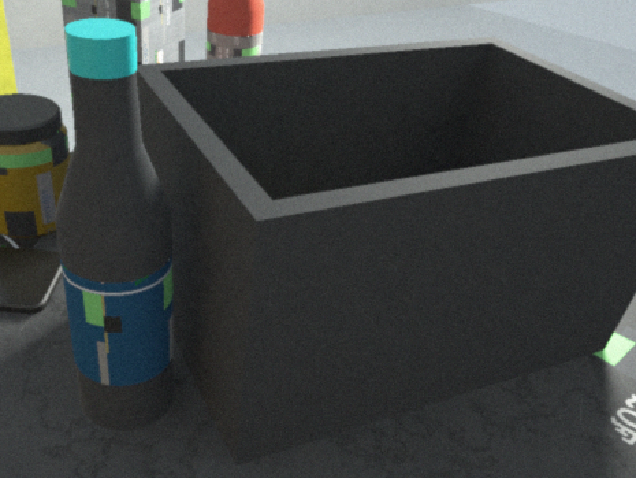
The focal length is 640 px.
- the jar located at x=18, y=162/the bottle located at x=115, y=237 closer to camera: The bottle.
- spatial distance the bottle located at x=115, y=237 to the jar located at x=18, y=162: 9 in.
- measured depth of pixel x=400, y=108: 21 in.
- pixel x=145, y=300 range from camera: 13 in.
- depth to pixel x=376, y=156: 21 in.
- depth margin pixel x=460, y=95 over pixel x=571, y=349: 3 in.
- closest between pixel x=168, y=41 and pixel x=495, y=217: Pixel x=495, y=217.
